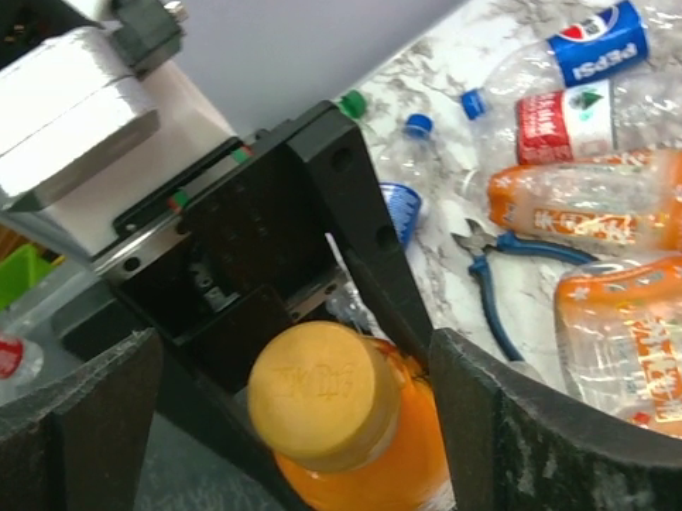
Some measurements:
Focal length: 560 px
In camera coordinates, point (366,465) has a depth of 15.8 cm.
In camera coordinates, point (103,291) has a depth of 15.8 cm.
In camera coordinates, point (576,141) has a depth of 50.6 cm.
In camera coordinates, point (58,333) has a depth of 15.2 cm.
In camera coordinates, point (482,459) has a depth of 10.2 cm.
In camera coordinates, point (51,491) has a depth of 8.5 cm.
